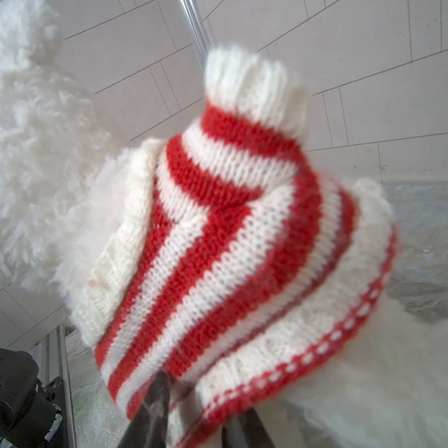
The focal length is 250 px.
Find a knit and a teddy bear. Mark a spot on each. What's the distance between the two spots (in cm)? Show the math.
Knit: pixel (263, 248), depth ≈ 6.2 cm
Teddy bear: pixel (216, 258), depth ≈ 6.8 cm
Difference across the image ≈ 1.2 cm
Depth difference = 6.8 - 6.2 = 0.6 cm
Straight-line distance = √(difference across the image² + depth difference²) = √(1.2² + 0.6²) = 1.3 cm
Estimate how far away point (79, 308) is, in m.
0.102
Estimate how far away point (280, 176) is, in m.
0.063
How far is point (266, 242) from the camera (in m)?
0.062
